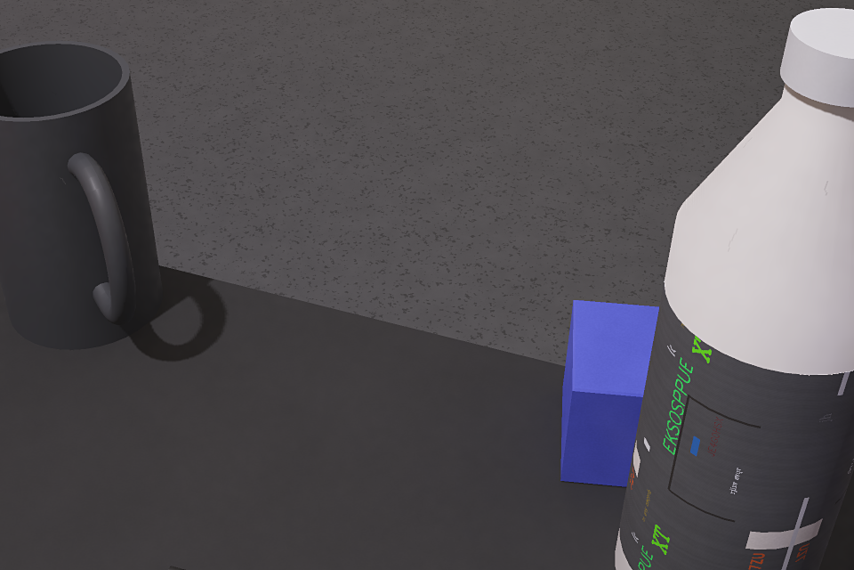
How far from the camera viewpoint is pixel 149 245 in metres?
0.51

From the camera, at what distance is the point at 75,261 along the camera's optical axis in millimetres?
484

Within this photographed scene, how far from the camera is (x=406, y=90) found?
2.21 metres

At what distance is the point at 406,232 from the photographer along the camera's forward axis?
1841mm

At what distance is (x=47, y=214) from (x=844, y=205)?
0.31 metres

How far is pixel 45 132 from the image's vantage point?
446 millimetres

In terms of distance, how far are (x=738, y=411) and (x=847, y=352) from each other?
0.115 feet

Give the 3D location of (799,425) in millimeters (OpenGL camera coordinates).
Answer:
(106, -40, -331)

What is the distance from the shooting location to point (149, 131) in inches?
81.67

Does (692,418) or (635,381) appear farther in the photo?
(635,381)

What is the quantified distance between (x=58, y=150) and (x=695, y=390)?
26.2cm

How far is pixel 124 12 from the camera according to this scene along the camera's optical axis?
2461 millimetres

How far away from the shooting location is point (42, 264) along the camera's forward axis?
0.48 m

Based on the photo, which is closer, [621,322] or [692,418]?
[692,418]

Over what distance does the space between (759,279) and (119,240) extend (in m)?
0.25

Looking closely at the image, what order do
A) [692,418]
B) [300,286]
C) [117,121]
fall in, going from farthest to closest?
[300,286] > [117,121] > [692,418]

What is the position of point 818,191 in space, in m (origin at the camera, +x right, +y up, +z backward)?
(0.101, 0.024, -0.301)

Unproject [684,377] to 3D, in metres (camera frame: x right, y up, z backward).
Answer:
(0.076, -0.027, -0.342)

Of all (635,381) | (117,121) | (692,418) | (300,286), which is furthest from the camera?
(300,286)

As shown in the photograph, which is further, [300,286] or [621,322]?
[300,286]

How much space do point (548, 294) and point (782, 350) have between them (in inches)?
55.52

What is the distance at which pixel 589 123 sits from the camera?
2129mm

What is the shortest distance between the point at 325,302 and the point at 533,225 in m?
0.38
